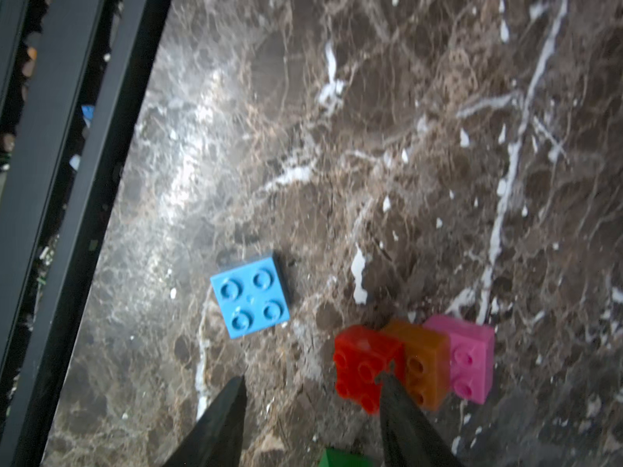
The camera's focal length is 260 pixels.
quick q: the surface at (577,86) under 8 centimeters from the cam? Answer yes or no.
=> No
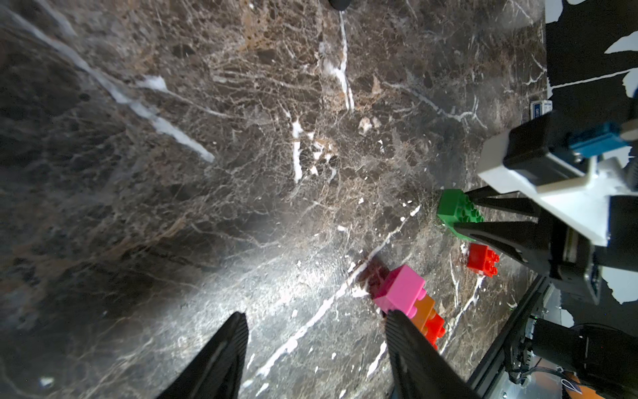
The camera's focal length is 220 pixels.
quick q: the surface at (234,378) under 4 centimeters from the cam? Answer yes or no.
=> No
